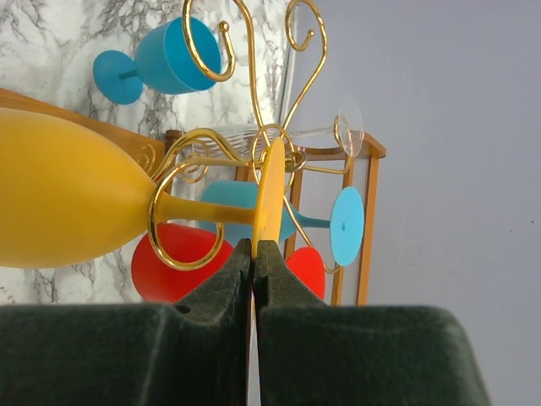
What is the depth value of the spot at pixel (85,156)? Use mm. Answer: 143 mm
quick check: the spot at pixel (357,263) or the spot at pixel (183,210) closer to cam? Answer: the spot at pixel (183,210)
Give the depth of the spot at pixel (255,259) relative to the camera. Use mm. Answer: 118 mm
